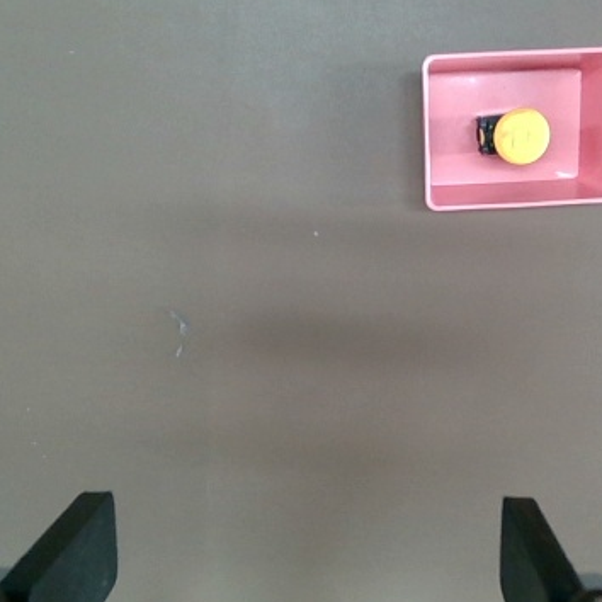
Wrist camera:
The yellow button @ (521,135) is approximately 4 centimeters in width.
Looking at the yellow button @ (521,135) and the pink box, what sits nearer the lens is the yellow button.
